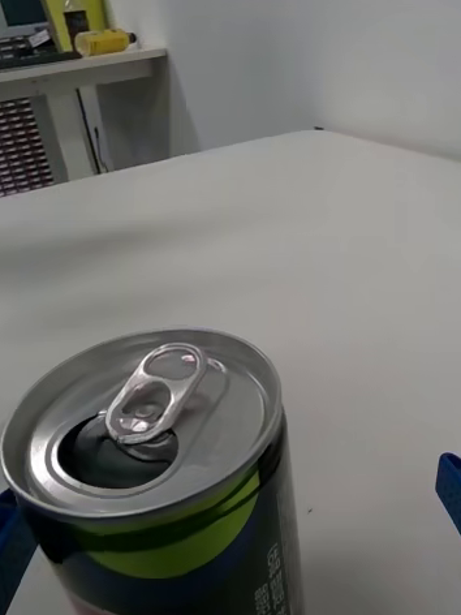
how about the spot at pixel (215, 229), is it farther than 200 mm from the camera
Yes
From where the camera is, is the spot at pixel (306, 328) the more distant one compared to the spot at pixel (237, 461)?
Yes
Measured from the camera, is the spot at pixel (373, 550) farther than the spot at pixel (378, 424)?
No
The spot at pixel (249, 67) is how far from the camera?
986 mm
Is the spot at pixel (327, 413) less than 400 mm away from where the picture was taken?
Yes
